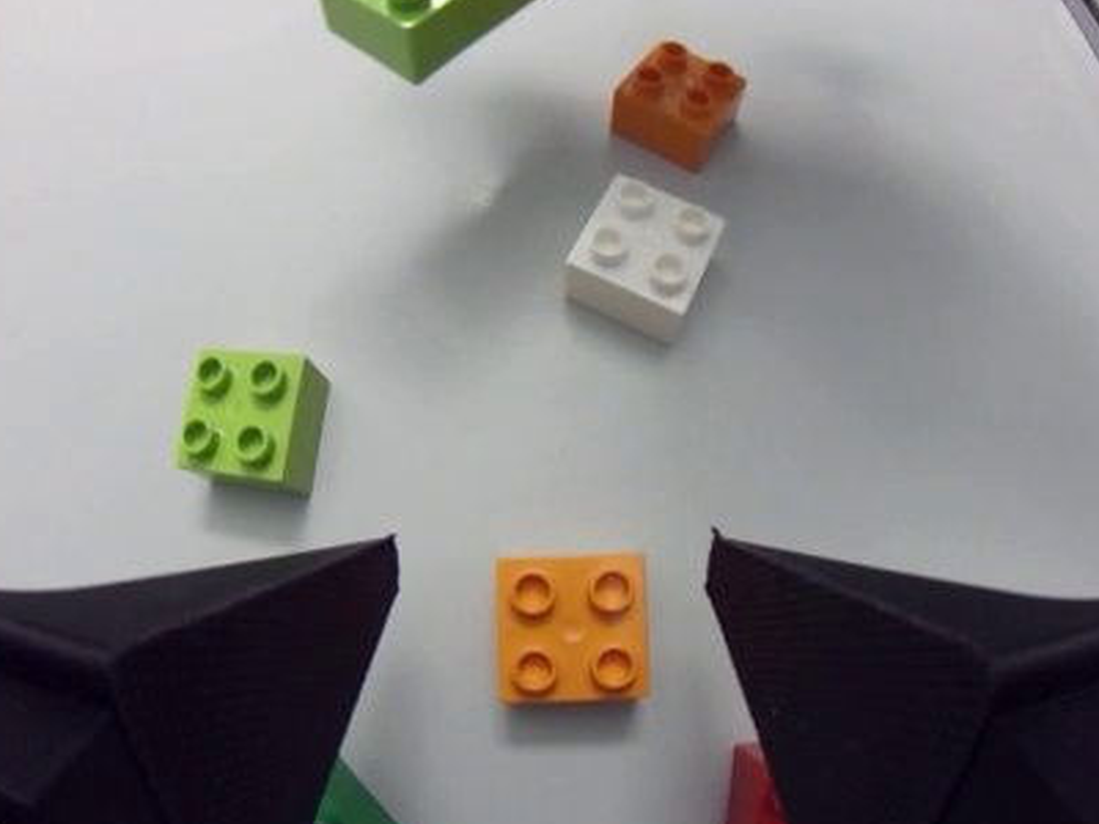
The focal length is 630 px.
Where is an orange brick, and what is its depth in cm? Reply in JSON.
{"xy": [572, 624], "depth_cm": 12.2}
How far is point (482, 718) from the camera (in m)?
0.13
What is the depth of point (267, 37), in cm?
20.7
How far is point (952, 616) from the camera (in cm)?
5.1
